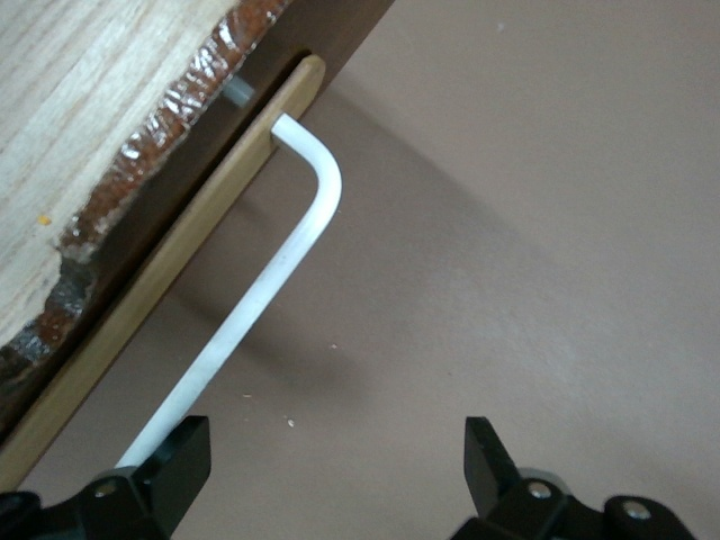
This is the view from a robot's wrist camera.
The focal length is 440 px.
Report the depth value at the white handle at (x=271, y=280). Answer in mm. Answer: 122 mm
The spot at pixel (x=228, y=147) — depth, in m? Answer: 0.111 m
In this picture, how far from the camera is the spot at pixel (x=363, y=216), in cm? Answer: 27.9 cm
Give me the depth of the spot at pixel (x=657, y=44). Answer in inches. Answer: 11.7 in
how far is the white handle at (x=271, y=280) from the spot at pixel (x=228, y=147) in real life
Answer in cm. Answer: 3.7 cm
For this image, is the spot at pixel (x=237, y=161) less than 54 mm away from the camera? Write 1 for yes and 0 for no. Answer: 0
